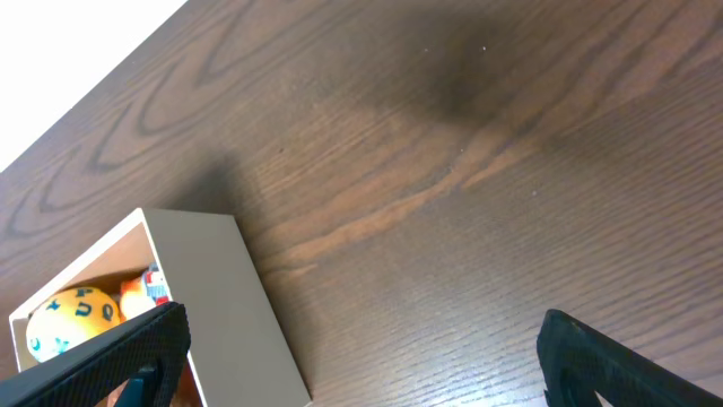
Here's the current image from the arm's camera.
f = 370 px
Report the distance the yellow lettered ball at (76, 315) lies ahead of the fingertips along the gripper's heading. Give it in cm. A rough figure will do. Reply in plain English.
That'd be 16 centimetres.

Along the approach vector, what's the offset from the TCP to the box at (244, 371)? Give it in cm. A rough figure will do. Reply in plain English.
About 12 centimetres, forward only.

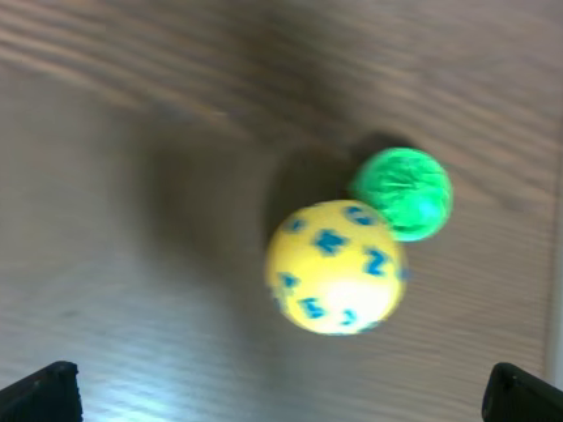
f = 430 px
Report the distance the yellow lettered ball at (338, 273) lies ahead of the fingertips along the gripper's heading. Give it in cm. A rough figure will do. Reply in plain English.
That'd be 9 centimetres.

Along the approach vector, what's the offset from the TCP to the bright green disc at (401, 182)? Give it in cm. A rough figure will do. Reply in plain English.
About 15 centimetres, forward only.

